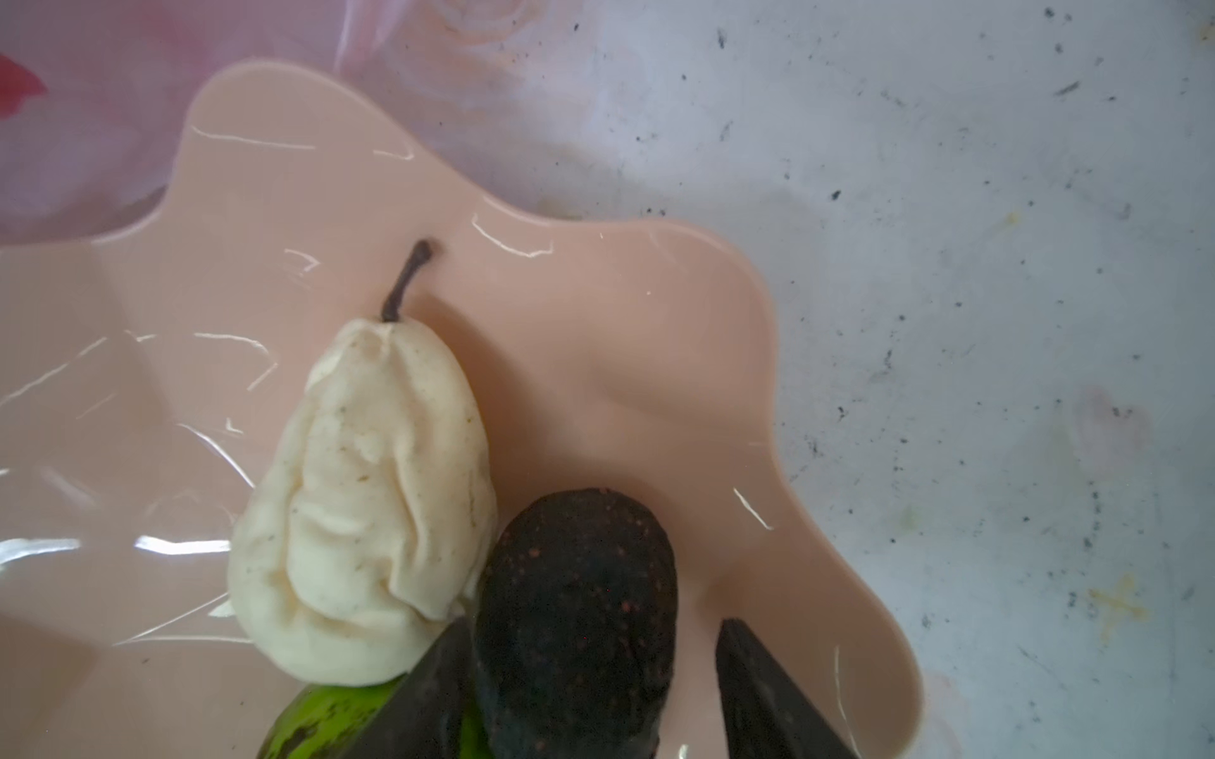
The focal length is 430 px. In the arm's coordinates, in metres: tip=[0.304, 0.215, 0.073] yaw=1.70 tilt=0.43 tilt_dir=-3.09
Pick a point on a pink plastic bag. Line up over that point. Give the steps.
Pink plastic bag: pixel (103, 67)
Where the gripper would land: (593, 537)
Gap right in the picture: about -0.166 m
Gap up in the picture: about 0.153 m
Picture right, in the arm's axes = (cos(yaw), sin(yaw)) = (cos(1.70), sin(1.70)) = (-0.129, 0.992)
Picture up, in the arm's axes = (-sin(yaw), cos(yaw)) = (-0.992, -0.129)
Move = gap right * picture right + gap up * picture up = -0.166 * (-0.129, 0.992) + 0.153 * (-0.992, -0.129) = (-0.130, -0.184) m
Goal = tip + move = (0.304, 0.215) + (-0.130, -0.184) = (0.174, 0.031) m
Length of the move = sqrt((-0.130)^2 + (-0.184)^2) = 0.225 m
Already lined up (within 0.02 m)? 0.225 >= 0.02, so no
